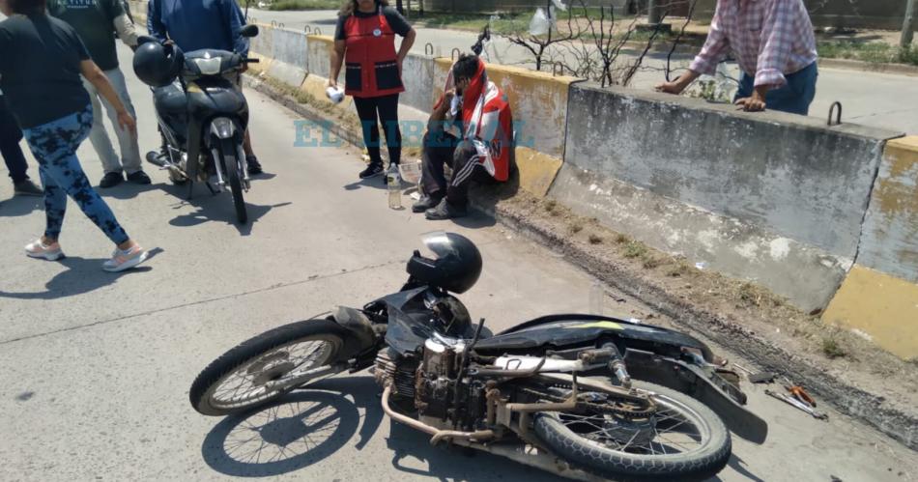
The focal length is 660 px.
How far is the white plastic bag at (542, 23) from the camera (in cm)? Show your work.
Opposite edges: (547, 7), (536, 36)
Real span ≈ 30.1 cm
Span in pixels = √((547 − 536)² + (36 − 7)²) = 31 px
Distance = focal length × real span ÷ span in pixels = 660 × 30.1 ÷ 31 = 640.8 cm
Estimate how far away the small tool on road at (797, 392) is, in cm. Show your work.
Opposite edges: (782, 377), (816, 406)
Real span ≈ 21.5 cm
Span in pixels = √((816 − 782)² + (406 − 377)²) = 45 px
Distance = focal length × real span ÷ span in pixels = 660 × 21.5 ÷ 45 = 315.3 cm
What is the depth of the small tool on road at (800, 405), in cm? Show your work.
Opposite edges: (768, 389), (827, 418)
Real span ≈ 31.0 cm
Span in pixels = √((827 − 768)² + (418 − 389)²) = 66 px
Distance = focal length × real span ÷ span in pixels = 660 × 31.0 ÷ 66 = 310.0 cm
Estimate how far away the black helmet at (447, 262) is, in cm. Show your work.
Opposite edges: (406, 264), (482, 264)
Real span ≈ 35.3 cm
Span in pixels = 482 − 406 = 76 px
Distance = focal length × real span ÷ span in pixels = 660 × 35.3 ÷ 76 = 306.6 cm
